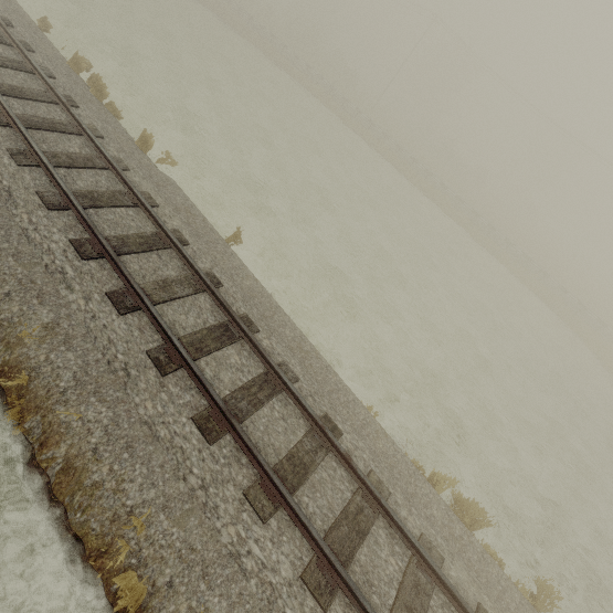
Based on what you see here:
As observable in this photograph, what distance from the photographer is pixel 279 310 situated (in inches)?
362

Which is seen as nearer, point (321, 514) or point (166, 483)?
point (166, 483)

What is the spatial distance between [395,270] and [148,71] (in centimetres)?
1624

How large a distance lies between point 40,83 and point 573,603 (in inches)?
777

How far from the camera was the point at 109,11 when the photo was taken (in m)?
20.1

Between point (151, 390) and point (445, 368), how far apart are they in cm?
1144

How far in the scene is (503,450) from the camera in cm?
1229

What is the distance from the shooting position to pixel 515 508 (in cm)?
1060

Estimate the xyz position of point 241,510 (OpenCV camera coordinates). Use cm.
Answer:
(-98, 305, 541)

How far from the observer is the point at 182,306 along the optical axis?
23.9 feet

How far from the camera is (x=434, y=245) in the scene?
2405cm

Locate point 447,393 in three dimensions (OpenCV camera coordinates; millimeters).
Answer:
(5045, 3088, 12852)

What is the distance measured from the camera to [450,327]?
16.7 meters

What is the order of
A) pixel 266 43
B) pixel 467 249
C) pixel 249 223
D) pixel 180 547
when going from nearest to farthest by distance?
1. pixel 180 547
2. pixel 249 223
3. pixel 467 249
4. pixel 266 43

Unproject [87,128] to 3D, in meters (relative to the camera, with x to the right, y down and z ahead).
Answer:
(-5.74, -4.68, 9.00)

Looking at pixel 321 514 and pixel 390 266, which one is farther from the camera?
pixel 390 266

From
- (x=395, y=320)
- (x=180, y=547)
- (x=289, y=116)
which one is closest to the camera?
(x=180, y=547)

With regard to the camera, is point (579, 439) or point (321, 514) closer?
point (321, 514)

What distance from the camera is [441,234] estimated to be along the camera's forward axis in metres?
26.9

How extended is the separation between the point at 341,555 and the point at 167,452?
126 inches

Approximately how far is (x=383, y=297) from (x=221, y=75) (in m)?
19.9

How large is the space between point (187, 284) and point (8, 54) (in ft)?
29.8
